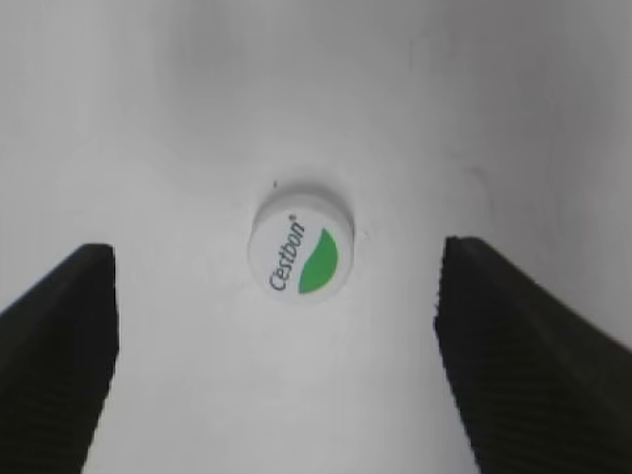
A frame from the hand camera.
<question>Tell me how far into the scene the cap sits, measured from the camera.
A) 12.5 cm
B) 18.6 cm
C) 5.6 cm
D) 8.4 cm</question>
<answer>B</answer>
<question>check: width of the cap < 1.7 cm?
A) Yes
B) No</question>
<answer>B</answer>
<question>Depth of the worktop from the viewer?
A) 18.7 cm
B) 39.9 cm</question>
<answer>A</answer>
